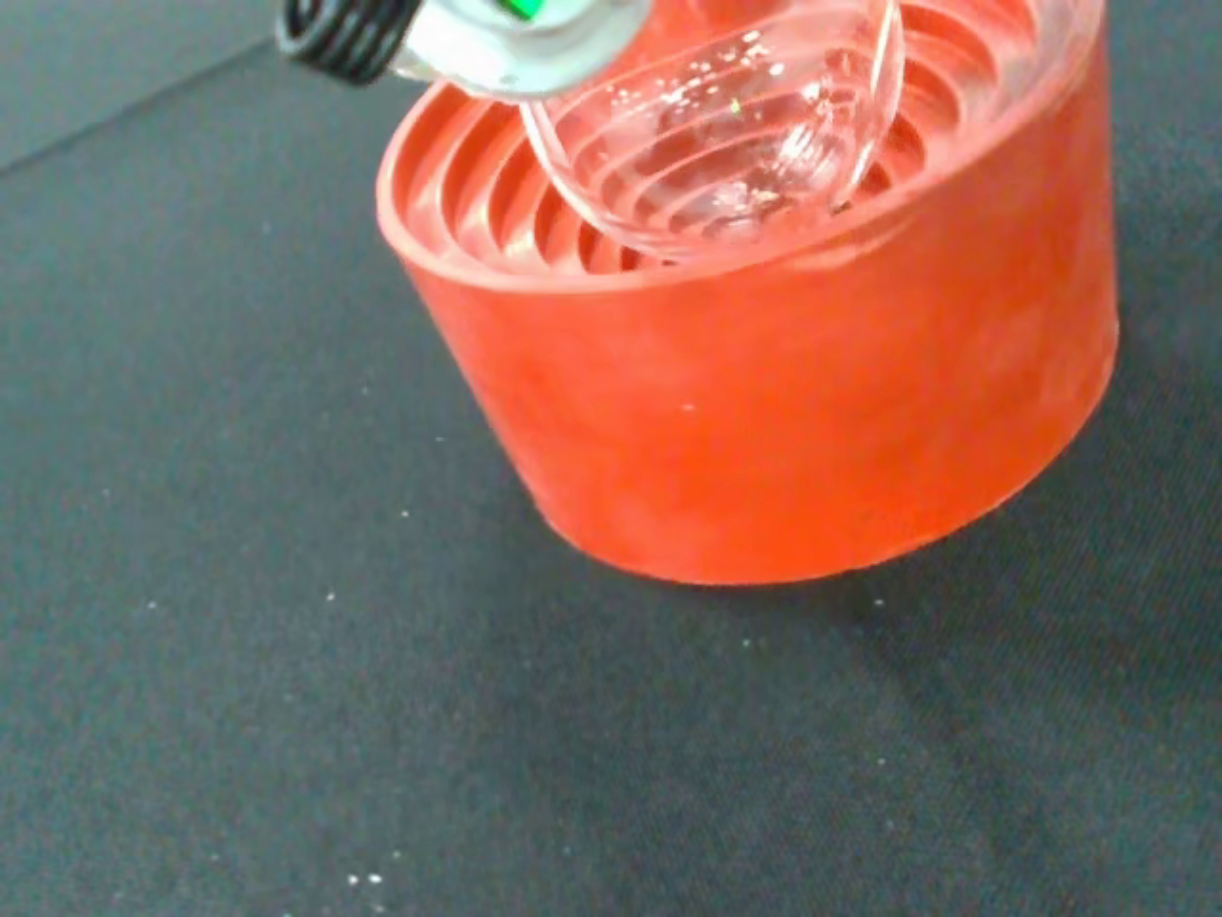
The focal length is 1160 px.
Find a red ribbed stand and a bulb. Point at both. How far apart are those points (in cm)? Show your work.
Red ribbed stand: pixel (804, 409), depth ≈ 13.2 cm
Bulb: pixel (736, 125), depth ≈ 14.9 cm
Offset in the image plane ≈ 3.7 cm
Depth offset = 14.9 − 13.2 = 1.7 cm
Straight-line distance = √(offset in the image plane² + depth offset²) = √(3.7² + 1.7²) = 4.1 cm
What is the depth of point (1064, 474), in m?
0.150
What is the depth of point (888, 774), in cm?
12.8
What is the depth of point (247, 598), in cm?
18.3
